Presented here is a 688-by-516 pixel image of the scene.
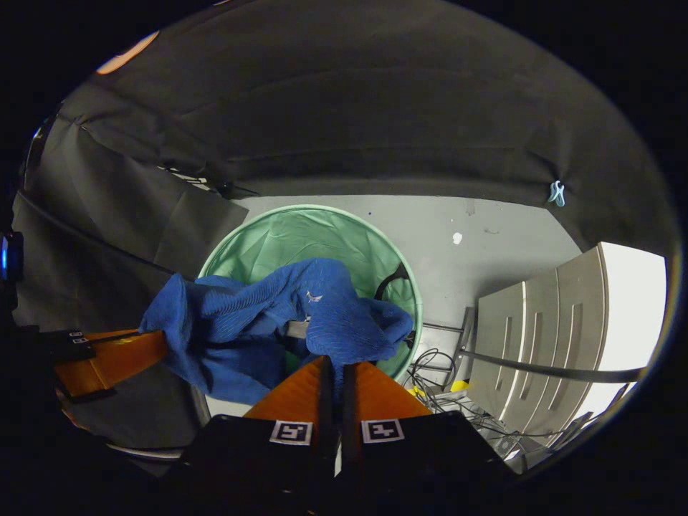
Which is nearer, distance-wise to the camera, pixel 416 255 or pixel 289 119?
pixel 289 119

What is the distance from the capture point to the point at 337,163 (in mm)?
782

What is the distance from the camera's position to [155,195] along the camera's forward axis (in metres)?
0.660

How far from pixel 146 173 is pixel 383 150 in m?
0.896

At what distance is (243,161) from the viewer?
77.6 centimetres

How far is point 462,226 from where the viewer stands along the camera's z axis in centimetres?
78.9

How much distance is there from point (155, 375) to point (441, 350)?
94.8cm

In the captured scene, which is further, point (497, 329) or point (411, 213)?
point (411, 213)

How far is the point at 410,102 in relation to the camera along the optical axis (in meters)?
0.468

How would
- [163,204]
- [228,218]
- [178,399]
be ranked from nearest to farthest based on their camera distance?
[178,399] < [163,204] < [228,218]

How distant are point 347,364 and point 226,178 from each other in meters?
1.039

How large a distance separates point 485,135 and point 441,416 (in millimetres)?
789

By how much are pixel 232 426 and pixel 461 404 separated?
65.4 cm

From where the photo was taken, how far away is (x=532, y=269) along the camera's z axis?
25.47 inches

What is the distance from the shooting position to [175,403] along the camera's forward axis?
0.520m

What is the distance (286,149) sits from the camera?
2.326 feet

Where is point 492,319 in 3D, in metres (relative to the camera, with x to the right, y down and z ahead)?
(0.392, 0.180, 0.497)

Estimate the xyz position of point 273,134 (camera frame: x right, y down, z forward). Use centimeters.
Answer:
(-22.3, -45.8, 62.9)

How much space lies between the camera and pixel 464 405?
44.7 centimetres

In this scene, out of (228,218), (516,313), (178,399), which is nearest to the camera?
(516,313)

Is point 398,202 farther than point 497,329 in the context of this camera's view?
Yes

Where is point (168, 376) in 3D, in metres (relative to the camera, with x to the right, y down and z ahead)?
(-0.632, 0.487, 0.551)

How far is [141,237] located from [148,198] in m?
0.180
